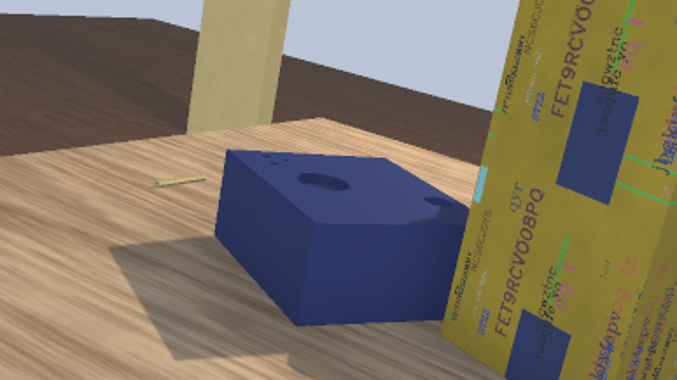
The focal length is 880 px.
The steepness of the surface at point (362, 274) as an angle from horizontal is 90 degrees.
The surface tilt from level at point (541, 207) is 90 degrees.
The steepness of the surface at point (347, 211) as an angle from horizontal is 0 degrees.
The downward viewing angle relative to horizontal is 16 degrees.
